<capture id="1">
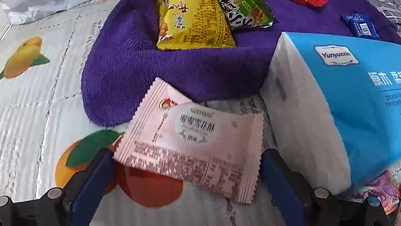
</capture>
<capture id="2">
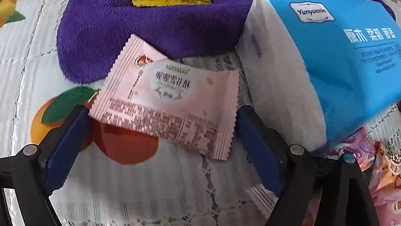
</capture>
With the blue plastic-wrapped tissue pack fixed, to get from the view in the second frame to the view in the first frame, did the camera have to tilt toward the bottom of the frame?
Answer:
No
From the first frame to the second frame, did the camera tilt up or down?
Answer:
Down
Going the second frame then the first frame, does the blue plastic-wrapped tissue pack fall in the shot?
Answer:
Yes
